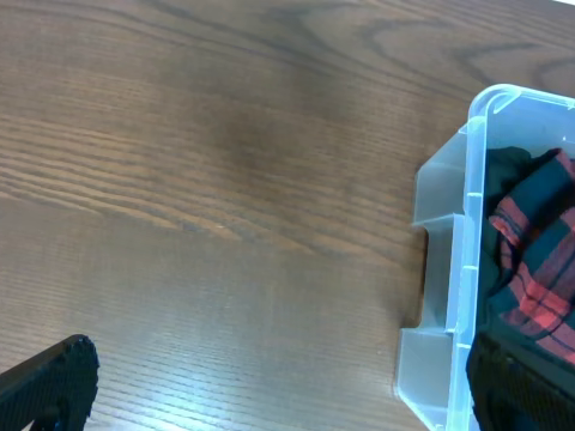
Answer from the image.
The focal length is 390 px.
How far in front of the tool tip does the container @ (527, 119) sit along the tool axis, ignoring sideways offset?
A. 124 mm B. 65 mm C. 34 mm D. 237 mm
D. 237 mm
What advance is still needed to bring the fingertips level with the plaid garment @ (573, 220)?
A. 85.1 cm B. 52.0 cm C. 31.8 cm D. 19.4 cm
D. 19.4 cm
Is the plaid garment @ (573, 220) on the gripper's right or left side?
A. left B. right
B. right
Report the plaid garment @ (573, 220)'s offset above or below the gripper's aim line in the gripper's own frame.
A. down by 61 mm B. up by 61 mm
A. down by 61 mm
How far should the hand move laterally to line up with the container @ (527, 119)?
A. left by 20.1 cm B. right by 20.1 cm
B. right by 20.1 cm
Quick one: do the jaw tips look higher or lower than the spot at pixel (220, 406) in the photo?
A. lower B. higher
B. higher
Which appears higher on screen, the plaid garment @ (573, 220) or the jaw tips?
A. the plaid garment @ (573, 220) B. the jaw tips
A. the plaid garment @ (573, 220)
